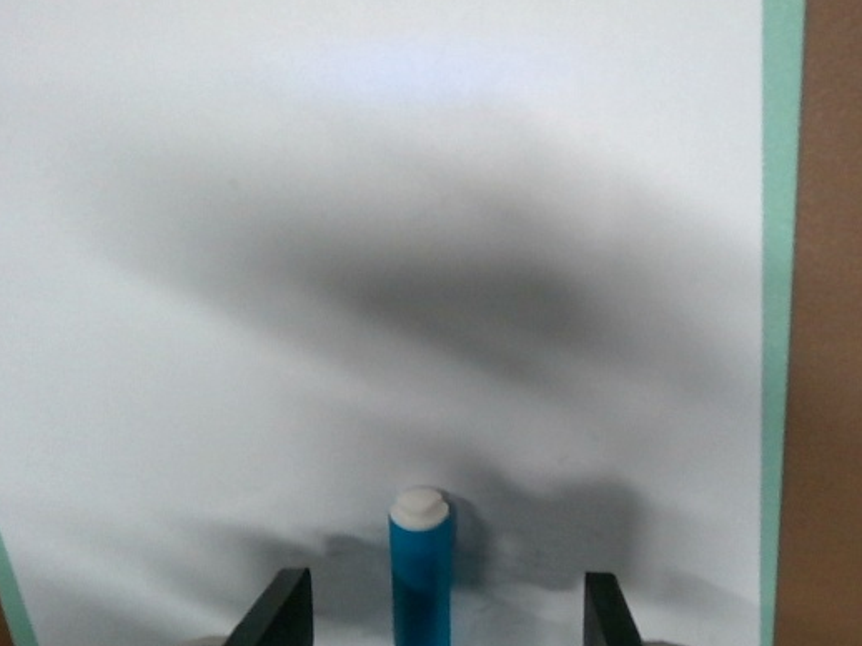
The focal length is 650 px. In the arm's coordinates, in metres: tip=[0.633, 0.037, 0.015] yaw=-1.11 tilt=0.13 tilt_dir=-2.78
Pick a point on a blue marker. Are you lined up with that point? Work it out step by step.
Blue marker: pixel (420, 631)
Going straight down, the gripper lands at: (454, 586)
Error right in the picture ~ -0.009 m
Error up in the picture ~ -0.012 m
Picture right, in the arm's axes = (cos(yaw), sin(yaw)) = (cos(-1.11), sin(-1.11)) = (0.445, -0.896)
Picture up, in the arm's axes = (-sin(yaw), cos(yaw)) = (0.896, 0.445)
Move = error right * picture right + error up * picture up = -0.009 * (0.445, -0.896) + (-0.012) * (0.896, 0.445) = (-0.015, 0.003) m
New position = tip + move = (0.633, 0.037) + (-0.015, 0.003) = (0.618, 0.040) m
Distance to move = sqrt((-0.015)**2 + 0.003**2) = 0.015 m
Lined up (within 0.02 m)? 0.015 < 0.02, so yes
